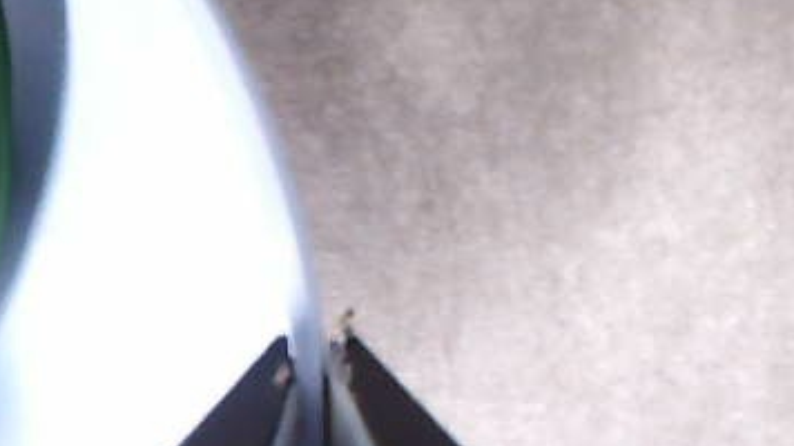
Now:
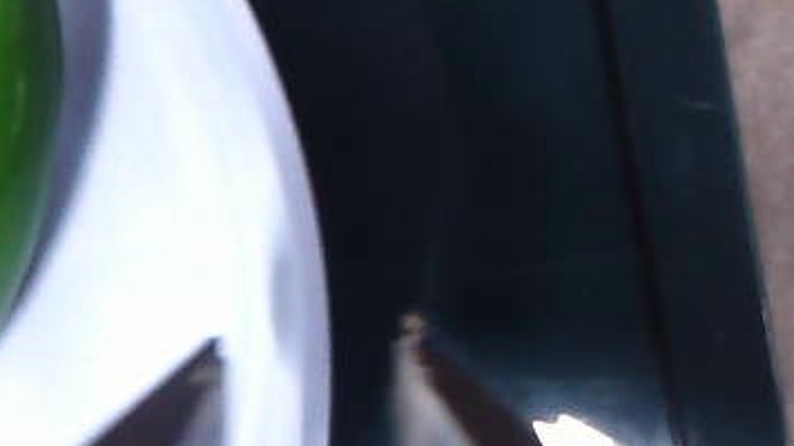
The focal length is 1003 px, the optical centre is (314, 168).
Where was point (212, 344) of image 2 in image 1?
on the gripper
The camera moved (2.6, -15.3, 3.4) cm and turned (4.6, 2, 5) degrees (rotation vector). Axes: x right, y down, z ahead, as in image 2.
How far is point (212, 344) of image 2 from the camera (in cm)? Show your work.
Same point in image 1: it moves with the camera, so can't triangulate
Depth by eye ≈ 12.4 cm
